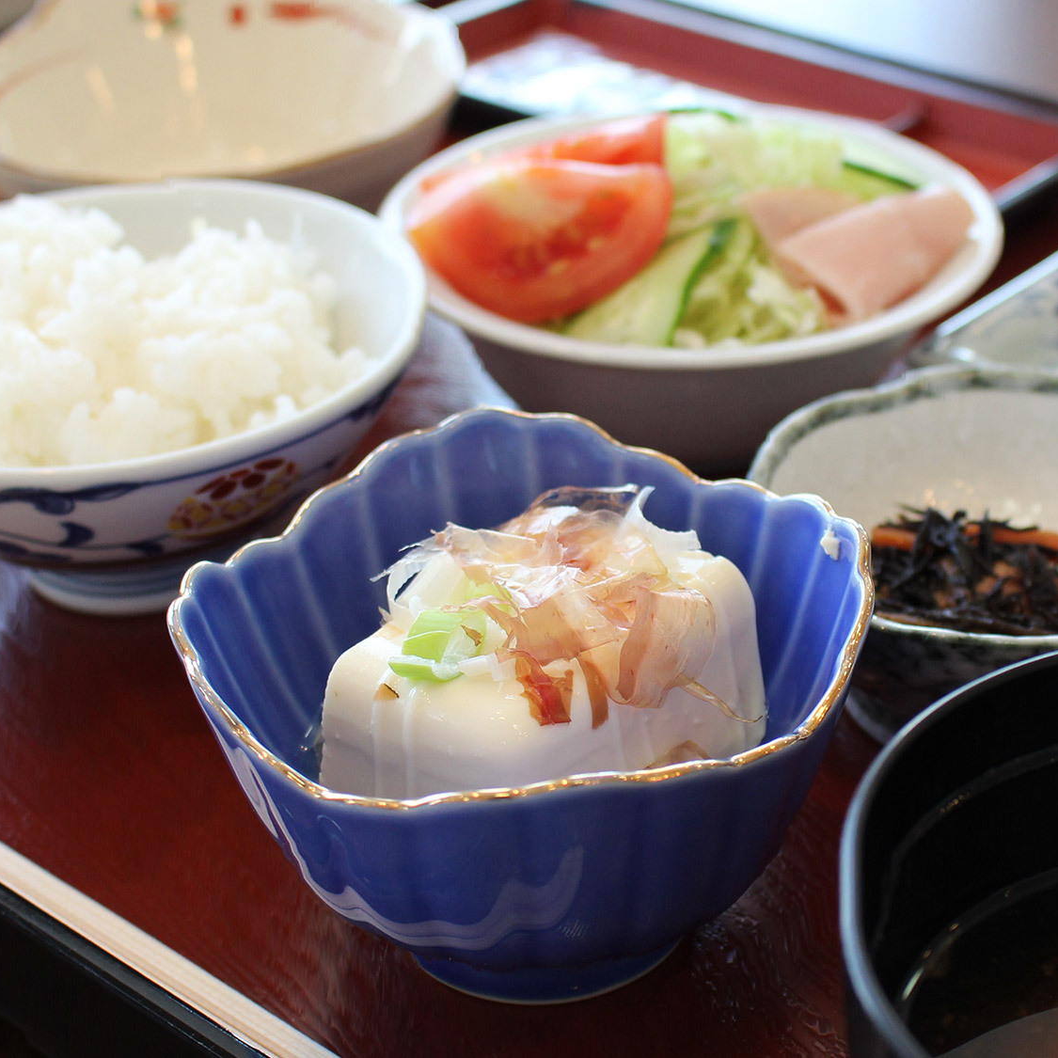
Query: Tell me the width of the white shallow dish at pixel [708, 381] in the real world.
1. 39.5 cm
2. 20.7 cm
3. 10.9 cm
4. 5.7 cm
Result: 3
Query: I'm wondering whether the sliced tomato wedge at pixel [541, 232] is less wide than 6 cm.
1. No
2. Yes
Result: 2
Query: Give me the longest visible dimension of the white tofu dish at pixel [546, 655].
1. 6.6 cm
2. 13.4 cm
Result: 1
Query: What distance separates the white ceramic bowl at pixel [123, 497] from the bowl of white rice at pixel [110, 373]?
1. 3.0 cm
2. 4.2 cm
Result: 2
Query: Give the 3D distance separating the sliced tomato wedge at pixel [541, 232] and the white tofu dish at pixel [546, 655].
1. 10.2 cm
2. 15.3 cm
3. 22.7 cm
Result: 2
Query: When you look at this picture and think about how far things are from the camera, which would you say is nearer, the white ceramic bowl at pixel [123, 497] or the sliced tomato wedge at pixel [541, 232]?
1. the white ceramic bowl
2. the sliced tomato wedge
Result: 1
